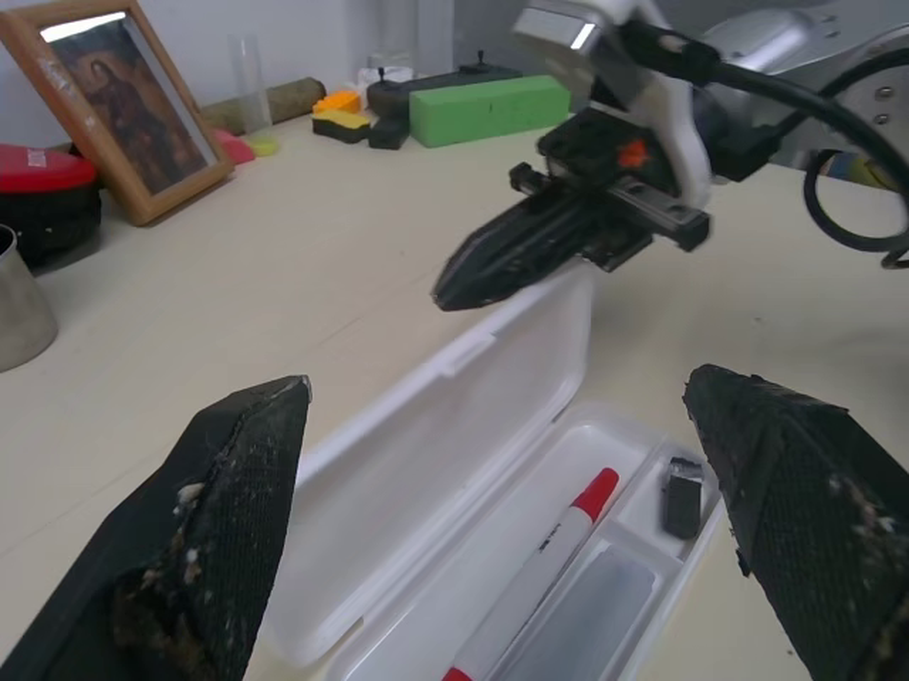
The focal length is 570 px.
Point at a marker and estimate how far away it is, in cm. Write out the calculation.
Location: (516, 606)
Endpoints: (520, 569), (548, 589)
Size in the image = sqrt((548 - 520)^2 + (589 - 569)^2) = 34 px
Real size ≈ 1.5 cm
Depth = focal length * real size / size in the image = 570 * 1.5 / 34 = 25.1 cm
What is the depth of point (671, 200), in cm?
22.5
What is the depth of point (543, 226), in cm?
23.6
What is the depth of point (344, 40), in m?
0.813
